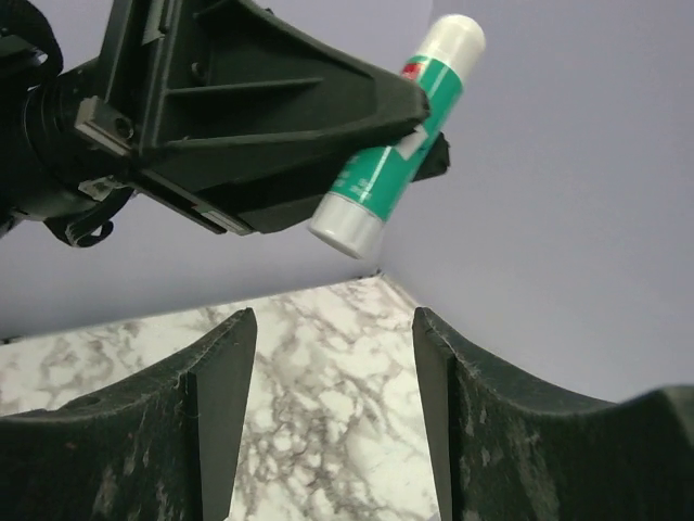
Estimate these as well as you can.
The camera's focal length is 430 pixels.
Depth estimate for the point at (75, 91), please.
~0.161 m
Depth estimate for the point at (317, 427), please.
~0.553 m
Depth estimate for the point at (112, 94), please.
~0.135 m
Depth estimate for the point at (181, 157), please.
~0.126 m
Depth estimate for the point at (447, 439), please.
~0.097 m
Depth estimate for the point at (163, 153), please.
~0.126 m
